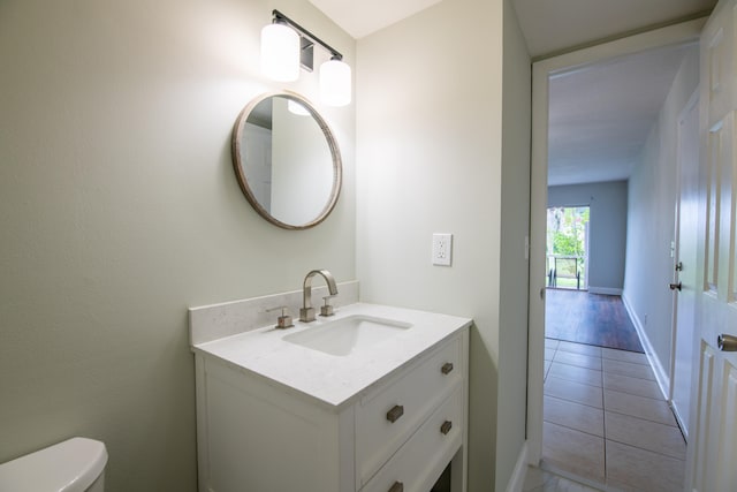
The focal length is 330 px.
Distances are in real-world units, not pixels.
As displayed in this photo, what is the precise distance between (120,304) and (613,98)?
3570 mm

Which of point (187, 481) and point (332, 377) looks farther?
point (187, 481)

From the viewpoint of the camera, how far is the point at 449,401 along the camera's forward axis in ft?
3.80

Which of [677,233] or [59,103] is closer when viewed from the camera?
[59,103]

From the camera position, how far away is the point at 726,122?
3.51ft

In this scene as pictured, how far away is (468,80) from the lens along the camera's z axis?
4.21 ft

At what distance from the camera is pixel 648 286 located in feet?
11.4

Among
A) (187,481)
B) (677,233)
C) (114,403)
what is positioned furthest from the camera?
(677,233)

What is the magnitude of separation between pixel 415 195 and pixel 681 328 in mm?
2019

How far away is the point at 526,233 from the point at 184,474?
1715mm

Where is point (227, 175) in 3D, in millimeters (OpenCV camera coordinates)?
(-478, -238, 1104)

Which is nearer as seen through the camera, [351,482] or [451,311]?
[351,482]

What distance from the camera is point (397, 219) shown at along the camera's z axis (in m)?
1.50

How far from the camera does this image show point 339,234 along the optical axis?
155 cm

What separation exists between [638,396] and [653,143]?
2.63 meters

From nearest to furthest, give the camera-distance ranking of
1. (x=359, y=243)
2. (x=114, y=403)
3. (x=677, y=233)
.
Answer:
(x=114, y=403) → (x=359, y=243) → (x=677, y=233)

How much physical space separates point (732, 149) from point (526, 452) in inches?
62.8

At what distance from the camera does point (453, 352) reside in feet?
3.90

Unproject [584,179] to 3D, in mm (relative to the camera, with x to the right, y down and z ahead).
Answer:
(4159, -1287, 6281)

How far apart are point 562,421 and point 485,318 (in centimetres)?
146

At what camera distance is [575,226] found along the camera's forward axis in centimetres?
714

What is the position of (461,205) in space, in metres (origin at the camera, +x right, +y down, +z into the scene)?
(0.37, -0.16, 1.31)

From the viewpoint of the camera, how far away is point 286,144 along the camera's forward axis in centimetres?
129
